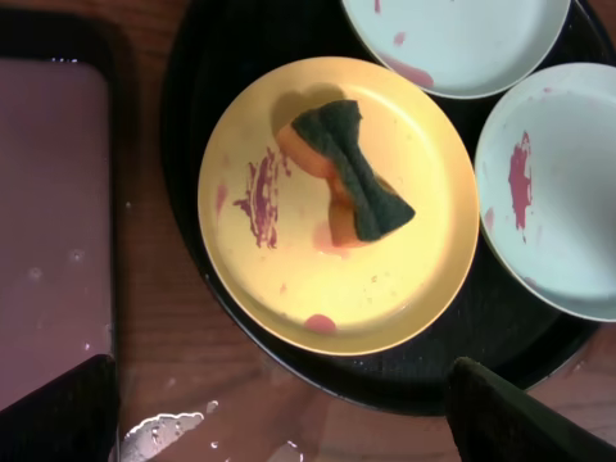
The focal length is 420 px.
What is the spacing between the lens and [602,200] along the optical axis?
1.057 ft

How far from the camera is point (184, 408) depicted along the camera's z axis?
0.237m

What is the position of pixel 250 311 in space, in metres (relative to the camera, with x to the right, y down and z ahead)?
(-0.033, 0.046, 0.240)

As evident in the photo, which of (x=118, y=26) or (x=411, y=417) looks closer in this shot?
(x=118, y=26)

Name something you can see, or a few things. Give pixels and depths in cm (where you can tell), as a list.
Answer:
- small water puddle [171, 430]
- sponge [350, 170]: 24.3 cm
- smeared yellow plate [383, 282]: 27.6 cm

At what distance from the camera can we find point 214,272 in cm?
24.0

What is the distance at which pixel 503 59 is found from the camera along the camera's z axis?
0.306 m

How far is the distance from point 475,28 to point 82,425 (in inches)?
13.08

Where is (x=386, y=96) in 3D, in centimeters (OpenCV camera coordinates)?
(5.1, -8.8, 27.8)

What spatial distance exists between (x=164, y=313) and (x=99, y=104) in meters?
0.128

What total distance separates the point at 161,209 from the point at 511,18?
28.1 centimetres

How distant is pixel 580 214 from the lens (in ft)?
1.041

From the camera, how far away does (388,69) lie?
0.868 ft

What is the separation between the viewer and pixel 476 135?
0.306 meters

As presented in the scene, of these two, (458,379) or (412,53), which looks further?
(412,53)

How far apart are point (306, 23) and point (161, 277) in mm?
190

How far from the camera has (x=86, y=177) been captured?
0.753 feet

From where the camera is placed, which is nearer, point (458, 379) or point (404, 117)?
point (458, 379)
